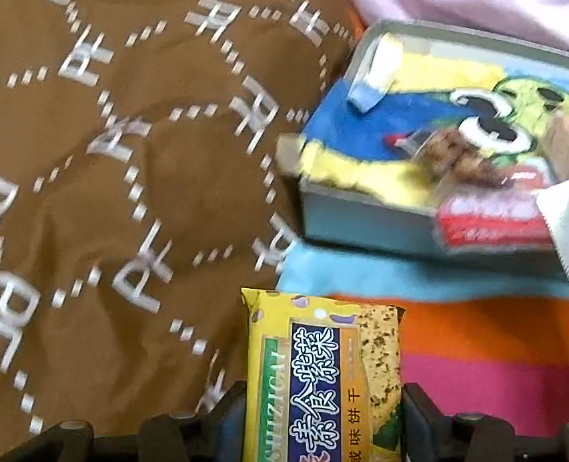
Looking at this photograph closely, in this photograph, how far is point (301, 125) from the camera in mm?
286

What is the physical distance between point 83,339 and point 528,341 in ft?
0.662

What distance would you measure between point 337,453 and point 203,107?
0.178m

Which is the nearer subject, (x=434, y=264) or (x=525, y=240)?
(x=525, y=240)

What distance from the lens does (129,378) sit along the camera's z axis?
183mm

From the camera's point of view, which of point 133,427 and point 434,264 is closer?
point 133,427

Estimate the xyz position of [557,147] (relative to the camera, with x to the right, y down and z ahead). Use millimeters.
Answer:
(175, -58, 287)

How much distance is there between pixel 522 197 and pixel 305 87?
0.464 ft

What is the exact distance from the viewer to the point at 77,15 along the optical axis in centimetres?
26.7

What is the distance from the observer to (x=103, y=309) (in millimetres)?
190

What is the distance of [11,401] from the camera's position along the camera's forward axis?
0.158m

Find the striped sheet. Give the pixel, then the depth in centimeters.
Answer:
(488, 350), 21.7 centimeters

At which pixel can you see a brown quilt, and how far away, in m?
(21,150), 0.229 m

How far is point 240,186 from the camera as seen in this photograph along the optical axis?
0.248 metres

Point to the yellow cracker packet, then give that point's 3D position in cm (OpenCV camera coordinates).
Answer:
[321,410], at (1.0, 5.1, 13.7)

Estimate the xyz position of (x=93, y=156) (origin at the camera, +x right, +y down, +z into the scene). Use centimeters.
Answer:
(-8.8, -3.5, 21.6)

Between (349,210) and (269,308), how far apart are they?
0.364 feet

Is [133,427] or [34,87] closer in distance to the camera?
[133,427]

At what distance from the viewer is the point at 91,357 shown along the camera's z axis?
17.9cm

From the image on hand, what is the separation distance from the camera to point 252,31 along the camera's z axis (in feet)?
0.910
